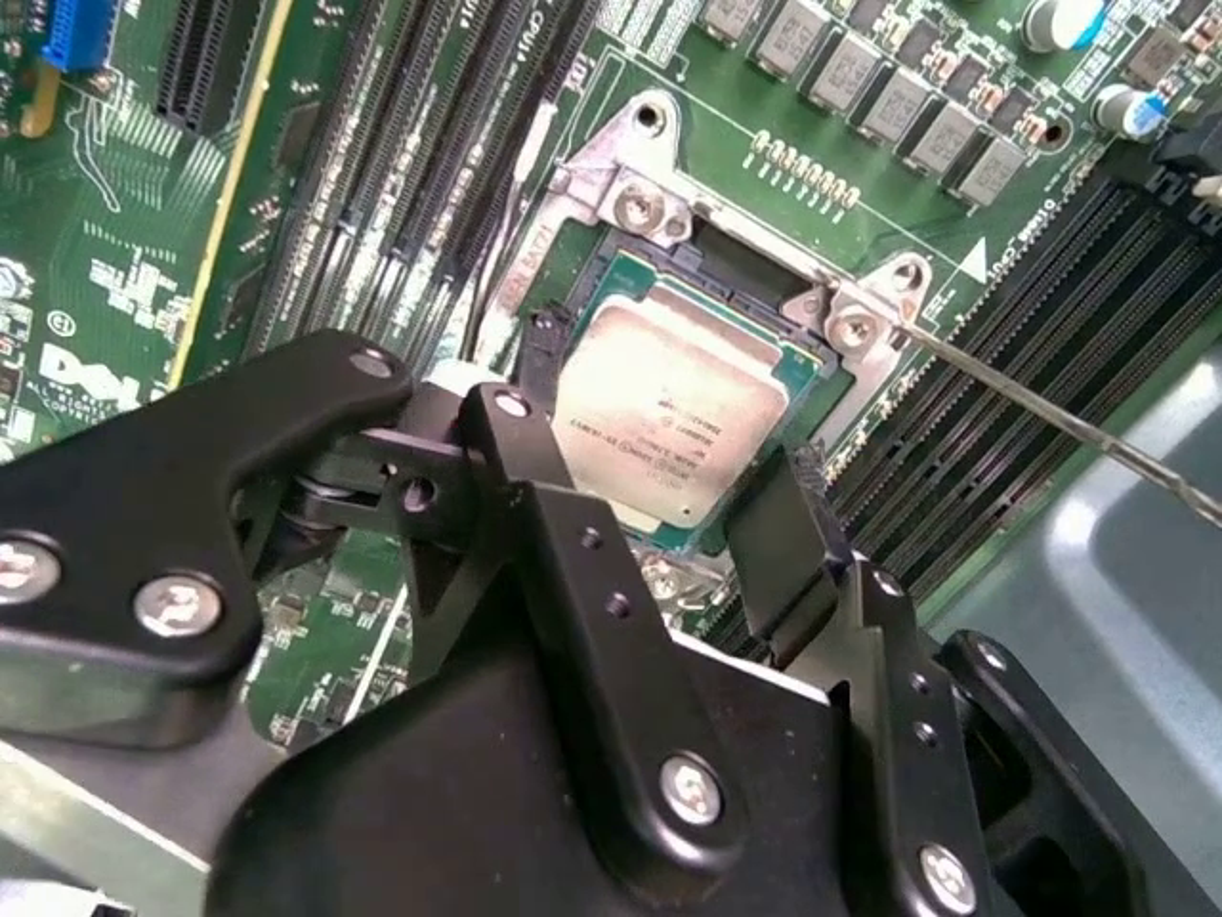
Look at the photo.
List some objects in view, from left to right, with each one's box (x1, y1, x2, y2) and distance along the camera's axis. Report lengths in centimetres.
- green motherboard: [0, 0, 1222, 747], 13.4 cm
- metal server chassis: [0, 332, 1218, 917], 6.9 cm

